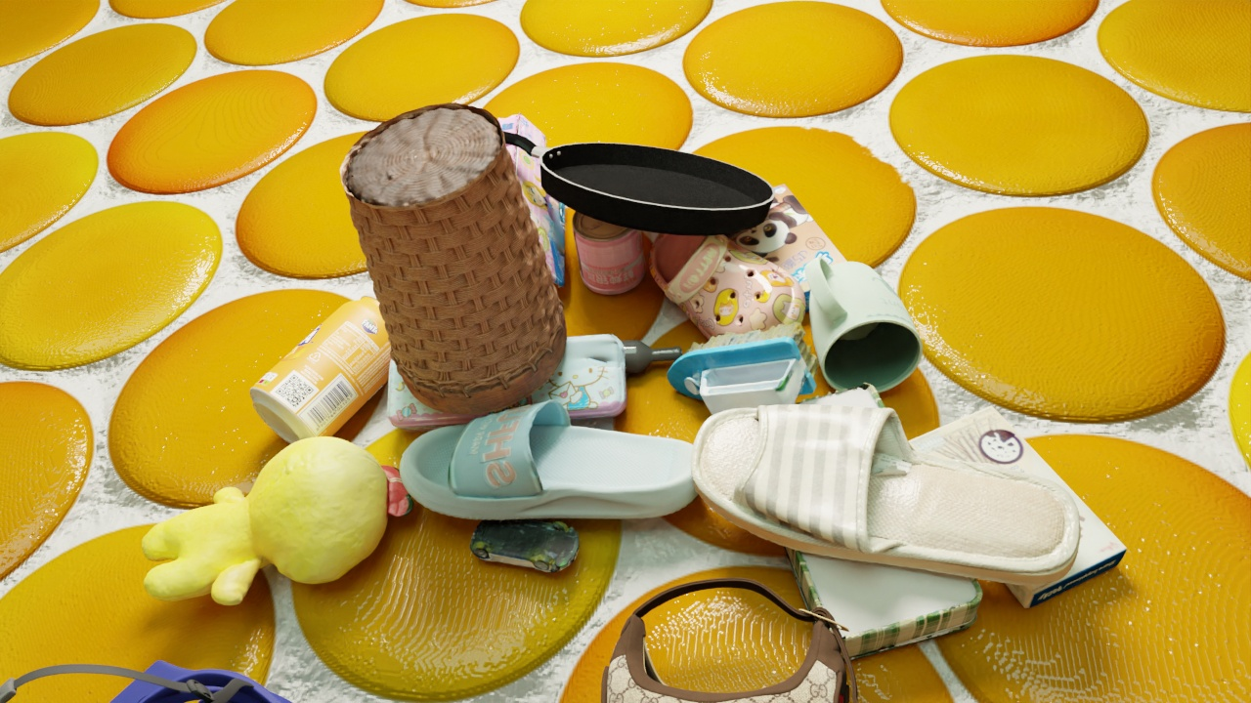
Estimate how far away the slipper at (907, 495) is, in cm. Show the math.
Edges: (691, 460), (1079, 519)
Physical span across the line of sight ~ 27.9 cm
Span in pixels = sqrt((1079 - 691)**2 + (519 - 460)**2) = 392 px
Focal length ~ 900 px
Depth = focal length * physical span / span in pixels = 900 * 27.9 / 392 = 64.1 cm
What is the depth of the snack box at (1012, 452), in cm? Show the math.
Edges: (965, 415), (1078, 585)
Physical span across the line of sight ~ 15.5 cm
Span in pixels = sqrt((1078 - 965)**2 + (585 - 415)**2) = 204 px
Depth = focal length * physical span / span in pixels = 900 * 15.5 / 204 = 68.4 cm
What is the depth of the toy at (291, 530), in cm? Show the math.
Edges: (165, 600), (389, 467)
Physical span across the line of sight ~ 20.8 cm
Span in pixels = sqrt((389 - 165)**2 + (600 - 467)**2) = 261 px
Depth = focal length * physical span / span in pixels = 900 * 20.8 / 261 = 71.7 cm
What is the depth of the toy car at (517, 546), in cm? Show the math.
Edges: (470, 546), (579, 546)
Physical span across the line of sight ~ 8.6 cm
Span in pixels = 579 - 470 = 109 px
Depth = focal length * physical span / span in pixels = 900 * 8.6 / 109 = 71.0 cm
